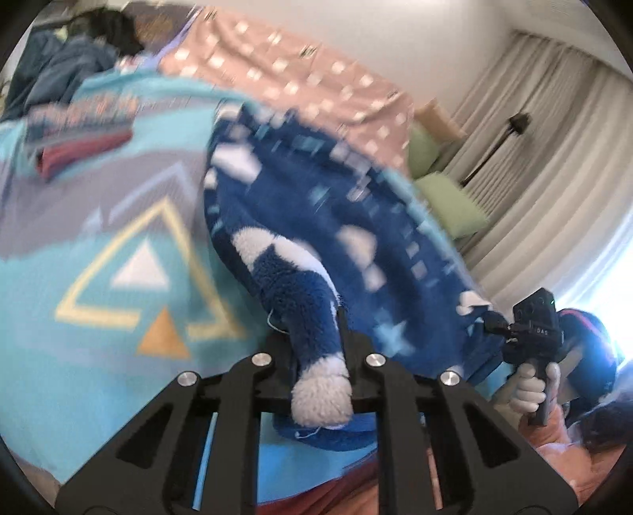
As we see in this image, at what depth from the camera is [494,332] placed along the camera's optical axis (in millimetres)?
255

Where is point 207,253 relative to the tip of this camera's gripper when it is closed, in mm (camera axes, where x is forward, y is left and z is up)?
(46, 84, 33)

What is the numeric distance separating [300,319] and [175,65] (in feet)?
3.95

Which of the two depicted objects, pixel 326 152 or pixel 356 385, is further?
pixel 326 152

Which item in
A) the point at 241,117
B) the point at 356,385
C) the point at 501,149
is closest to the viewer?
the point at 356,385

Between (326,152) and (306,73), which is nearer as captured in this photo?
(326,152)

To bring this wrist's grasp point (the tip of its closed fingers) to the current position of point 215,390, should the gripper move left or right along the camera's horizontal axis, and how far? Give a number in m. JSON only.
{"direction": "left", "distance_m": 0.033}

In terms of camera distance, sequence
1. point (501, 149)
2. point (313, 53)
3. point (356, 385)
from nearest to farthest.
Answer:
point (356, 385) < point (313, 53) < point (501, 149)

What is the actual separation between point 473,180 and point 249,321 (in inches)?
68.69

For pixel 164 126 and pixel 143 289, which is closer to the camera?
pixel 143 289

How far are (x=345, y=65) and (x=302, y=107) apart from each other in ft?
1.81

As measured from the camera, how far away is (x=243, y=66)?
882mm

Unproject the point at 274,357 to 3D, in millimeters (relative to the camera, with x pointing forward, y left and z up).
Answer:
(82, 15, -38)

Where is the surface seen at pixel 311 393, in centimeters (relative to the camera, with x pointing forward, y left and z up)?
(6.3, 0.1, -4.2)

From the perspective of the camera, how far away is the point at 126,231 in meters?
0.15

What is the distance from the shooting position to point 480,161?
1.36m

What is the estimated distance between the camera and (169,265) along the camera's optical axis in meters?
0.15

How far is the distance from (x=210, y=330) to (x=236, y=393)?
0.304ft

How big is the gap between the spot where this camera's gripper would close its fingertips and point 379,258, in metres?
0.13

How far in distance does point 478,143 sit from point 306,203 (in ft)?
5.81

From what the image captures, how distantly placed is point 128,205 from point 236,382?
20.4 centimetres

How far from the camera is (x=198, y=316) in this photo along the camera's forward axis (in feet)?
0.46

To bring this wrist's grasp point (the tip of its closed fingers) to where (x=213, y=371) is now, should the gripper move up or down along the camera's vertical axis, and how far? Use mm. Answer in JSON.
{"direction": "down", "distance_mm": 37}

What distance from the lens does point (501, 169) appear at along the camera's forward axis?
1171 millimetres

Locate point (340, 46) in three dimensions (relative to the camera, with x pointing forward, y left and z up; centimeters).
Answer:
(108.9, -14.5, 123.5)

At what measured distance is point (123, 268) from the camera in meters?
0.13

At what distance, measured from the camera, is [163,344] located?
0.383ft
